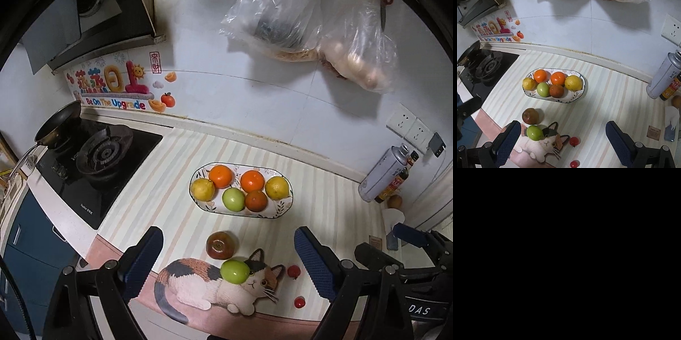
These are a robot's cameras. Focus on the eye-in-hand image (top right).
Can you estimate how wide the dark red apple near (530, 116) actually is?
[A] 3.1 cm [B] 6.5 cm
B
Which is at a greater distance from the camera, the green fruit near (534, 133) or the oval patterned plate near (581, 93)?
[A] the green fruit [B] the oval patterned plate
B
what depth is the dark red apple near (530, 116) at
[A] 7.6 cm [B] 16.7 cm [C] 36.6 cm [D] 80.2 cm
C
